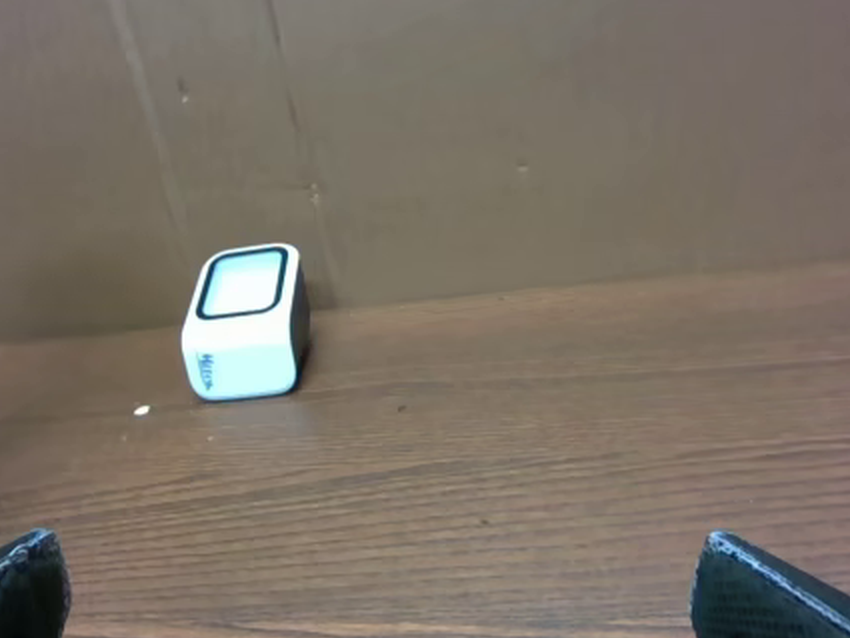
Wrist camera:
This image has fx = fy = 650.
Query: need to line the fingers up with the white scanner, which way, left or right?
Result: Left for the white scanner.
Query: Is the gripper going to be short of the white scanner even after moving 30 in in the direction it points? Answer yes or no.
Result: No
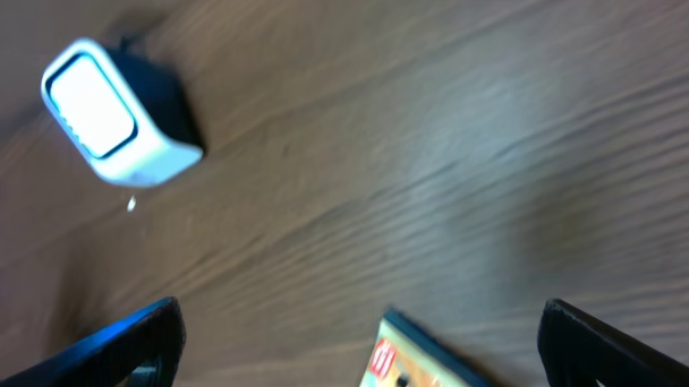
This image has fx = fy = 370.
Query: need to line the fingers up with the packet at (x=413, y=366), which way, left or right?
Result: Right for the packet at (x=413, y=366).
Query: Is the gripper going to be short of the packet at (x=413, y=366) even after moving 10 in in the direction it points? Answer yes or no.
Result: No
